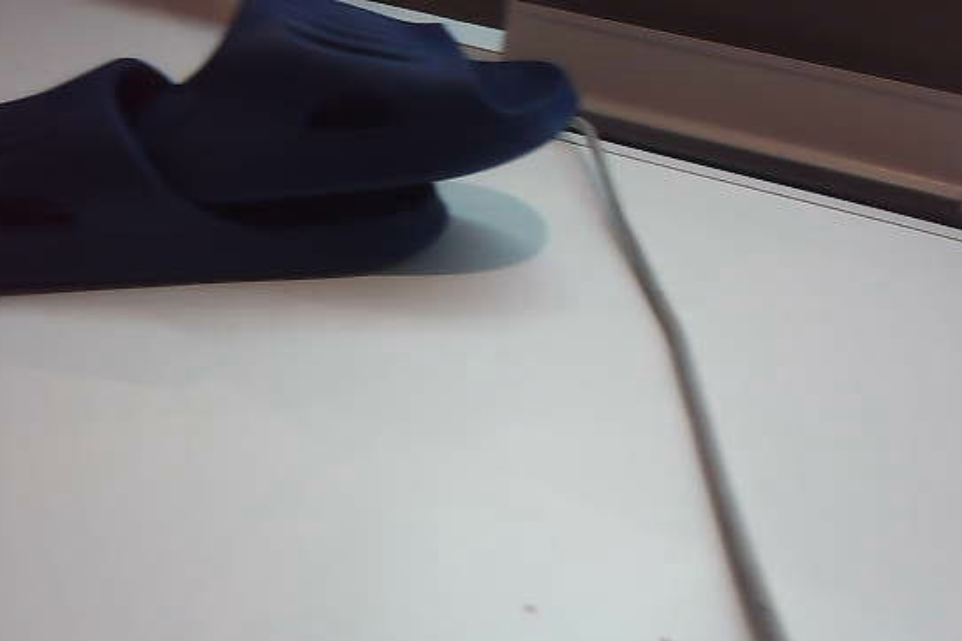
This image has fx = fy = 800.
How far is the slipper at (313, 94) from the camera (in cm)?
35.1
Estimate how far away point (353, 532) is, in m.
0.260
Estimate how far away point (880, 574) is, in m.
0.267
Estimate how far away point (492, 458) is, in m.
0.294
